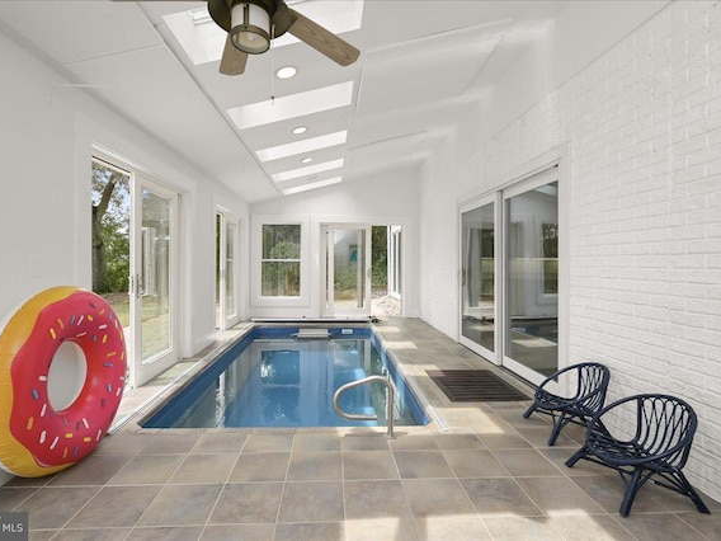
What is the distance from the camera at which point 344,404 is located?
386cm

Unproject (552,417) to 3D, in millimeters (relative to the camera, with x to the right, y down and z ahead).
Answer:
(1239, 947, 2724)

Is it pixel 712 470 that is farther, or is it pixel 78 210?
pixel 78 210

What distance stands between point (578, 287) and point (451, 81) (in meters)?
2.24

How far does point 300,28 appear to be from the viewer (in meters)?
1.53

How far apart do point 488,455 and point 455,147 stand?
13.6 feet

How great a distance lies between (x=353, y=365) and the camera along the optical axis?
5.25 m

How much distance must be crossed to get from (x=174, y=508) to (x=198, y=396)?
209cm

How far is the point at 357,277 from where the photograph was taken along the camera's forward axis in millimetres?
7889

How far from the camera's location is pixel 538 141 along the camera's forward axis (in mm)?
3364

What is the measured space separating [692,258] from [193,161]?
4359 mm

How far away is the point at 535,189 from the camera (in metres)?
3.58

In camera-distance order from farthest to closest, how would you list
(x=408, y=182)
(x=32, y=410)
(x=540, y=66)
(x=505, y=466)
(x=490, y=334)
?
(x=408, y=182) > (x=490, y=334) > (x=540, y=66) > (x=505, y=466) > (x=32, y=410)

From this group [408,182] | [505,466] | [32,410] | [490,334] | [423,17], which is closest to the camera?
[32,410]

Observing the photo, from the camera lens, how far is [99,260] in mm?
3953

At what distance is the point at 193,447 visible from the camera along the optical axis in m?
2.39

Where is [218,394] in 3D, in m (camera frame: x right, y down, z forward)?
(-1.37, 1.19, 3.95)

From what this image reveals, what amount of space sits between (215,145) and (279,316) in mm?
4094

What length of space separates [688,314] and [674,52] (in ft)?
4.21

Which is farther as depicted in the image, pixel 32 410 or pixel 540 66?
pixel 540 66

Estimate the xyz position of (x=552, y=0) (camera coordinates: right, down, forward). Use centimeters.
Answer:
(131, -184, 288)

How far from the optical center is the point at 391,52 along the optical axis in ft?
9.97
